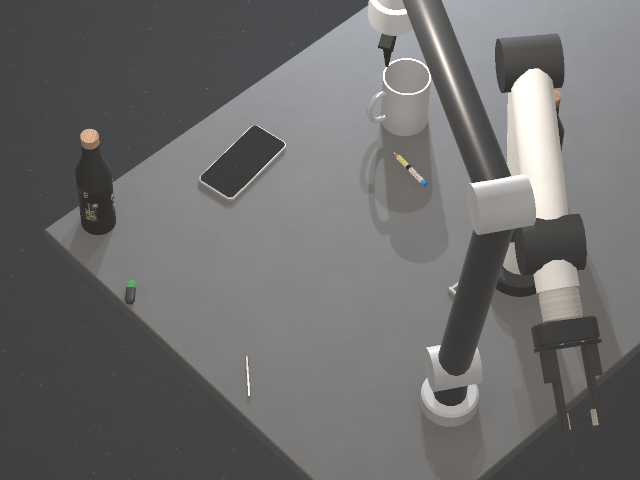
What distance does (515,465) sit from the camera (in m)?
4.679

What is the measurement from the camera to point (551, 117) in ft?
11.433

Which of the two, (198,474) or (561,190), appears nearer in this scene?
(561,190)

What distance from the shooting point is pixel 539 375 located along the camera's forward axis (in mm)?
3706

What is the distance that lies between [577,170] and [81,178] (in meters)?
0.870

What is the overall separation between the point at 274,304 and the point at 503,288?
38.3 cm

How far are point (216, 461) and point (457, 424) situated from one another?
1136 millimetres

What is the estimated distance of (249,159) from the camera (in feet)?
12.981

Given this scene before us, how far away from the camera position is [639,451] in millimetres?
4703

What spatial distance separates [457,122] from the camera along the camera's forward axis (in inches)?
123.70

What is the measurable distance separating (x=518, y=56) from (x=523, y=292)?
0.464 metres

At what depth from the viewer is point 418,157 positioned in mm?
3975

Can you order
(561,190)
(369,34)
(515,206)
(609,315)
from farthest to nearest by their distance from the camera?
(369,34), (609,315), (561,190), (515,206)

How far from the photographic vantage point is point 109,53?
533.5 centimetres

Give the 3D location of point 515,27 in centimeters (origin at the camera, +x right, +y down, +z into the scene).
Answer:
(35.9, -39.0, 416.0)

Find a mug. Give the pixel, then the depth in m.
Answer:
(403,97), 3.919 m

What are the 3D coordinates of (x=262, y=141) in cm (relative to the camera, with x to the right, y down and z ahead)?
(-10.1, -17.3, 398.1)
